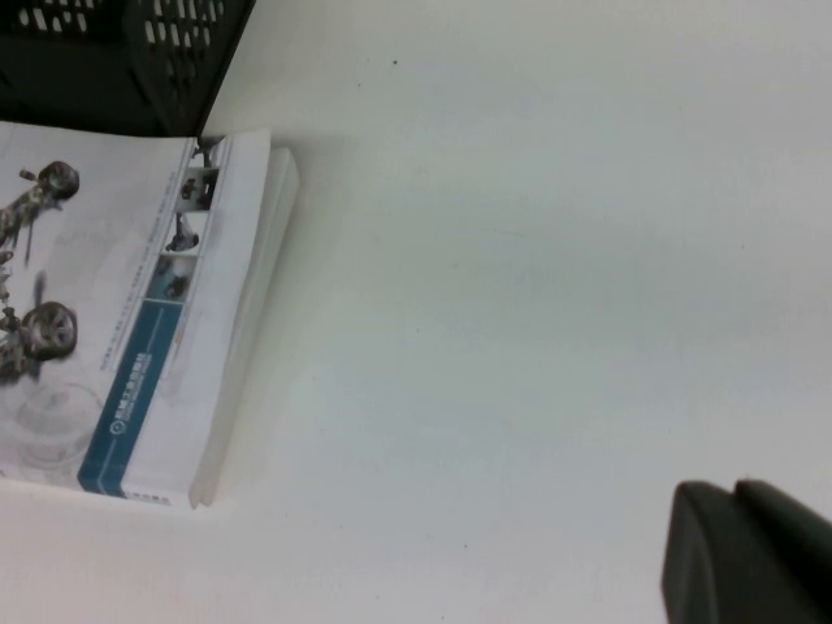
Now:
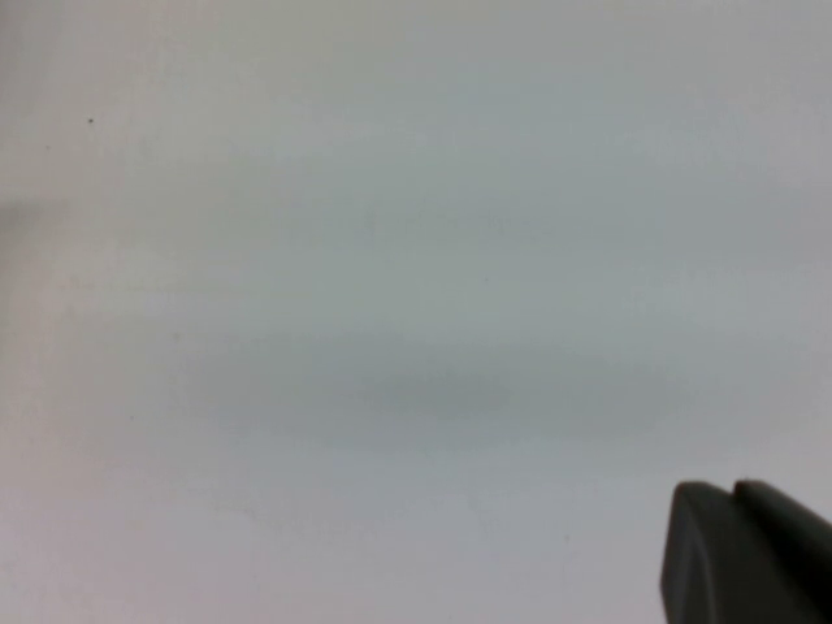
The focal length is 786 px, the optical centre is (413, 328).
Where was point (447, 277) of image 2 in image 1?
[708, 229]
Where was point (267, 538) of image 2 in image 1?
[523, 438]
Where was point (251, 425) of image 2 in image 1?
[516, 342]
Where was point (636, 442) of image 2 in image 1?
out of view
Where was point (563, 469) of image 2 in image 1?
[797, 425]
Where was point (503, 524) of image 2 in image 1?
[733, 463]
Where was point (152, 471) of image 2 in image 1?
[435, 368]
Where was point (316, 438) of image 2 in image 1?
[571, 362]
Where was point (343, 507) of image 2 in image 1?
[590, 424]
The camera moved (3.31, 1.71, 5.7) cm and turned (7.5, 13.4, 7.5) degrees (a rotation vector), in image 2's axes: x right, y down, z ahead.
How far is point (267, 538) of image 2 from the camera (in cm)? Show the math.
Match in image 1: (523, 438)
Lens distortion: small
Without the rotation = (523, 438) rotated by (-7.5, -13.4, -7.5) degrees = (360, 541)
Shift in x = 360 - 267 = 93 px
Pixels from centre = 360 - 413 = -53 px
Depth = (focal length * move right - pixels from centre * move ahead) / shift = (786 * 3.31 - (-53) * 5.7) / 93 = (2601.66 - (-302.1)) / 93 = 2903.76 / 93 = 31.2 cm
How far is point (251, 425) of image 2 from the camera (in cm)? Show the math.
Match in image 1: (516, 342)
Lens distortion: small
Without the rotation = (516, 342) rotated by (-7.5, -13.4, -7.5) degrees = (339, 444)
Shift in x = 339 - 251 = 88 px
Pixels from centre = 339 - 413 = -74 px
Depth = (focal length * move right - pixels from centre * move ahead) / shift = (786 * 3.31 - (-74) * 5.7) / 88 = (2601.66 - (-421.8)) / 88 = 3023.46 / 88 = 34.4 cm
